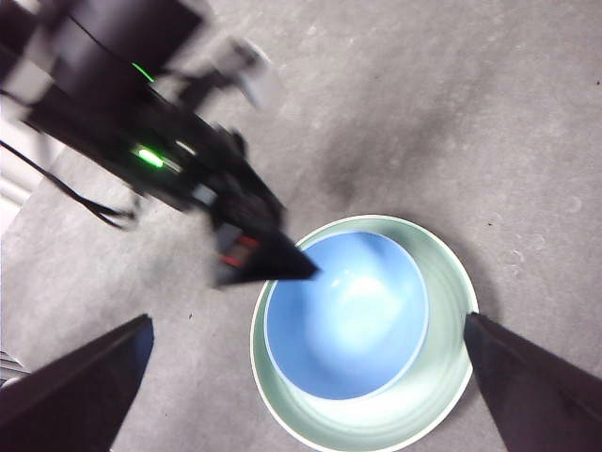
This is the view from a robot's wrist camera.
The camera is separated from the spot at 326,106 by 20.7in.
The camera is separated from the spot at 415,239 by 15.1in.
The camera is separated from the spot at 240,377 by 16.0in.
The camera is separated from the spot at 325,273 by 15.7in.
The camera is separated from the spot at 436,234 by 15.2in.
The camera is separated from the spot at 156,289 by 20.1in.
